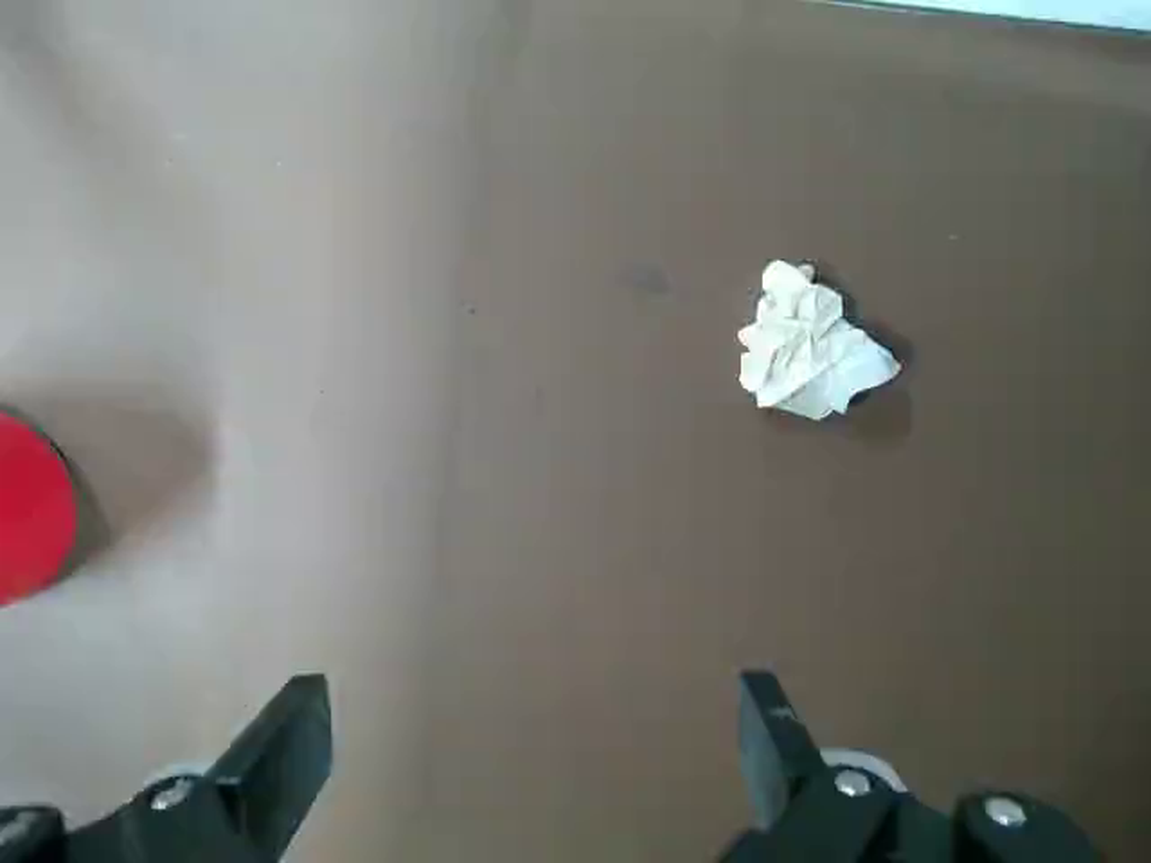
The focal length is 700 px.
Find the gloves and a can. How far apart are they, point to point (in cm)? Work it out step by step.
Gloves: pixel (808, 346), depth ≈ 60.8 cm
Can: pixel (27, 520), depth ≈ 57.4 cm
Gap across the image ≈ 67.6 cm
Depth gap = 60.8 − 57.4 = 3.4 cm
Distance = √(gap across the image² + depth gap²) = √(67.6² + 3.4²) = 67.7 cm
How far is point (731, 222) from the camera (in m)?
0.62
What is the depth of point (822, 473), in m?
0.65
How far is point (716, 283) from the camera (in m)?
0.63
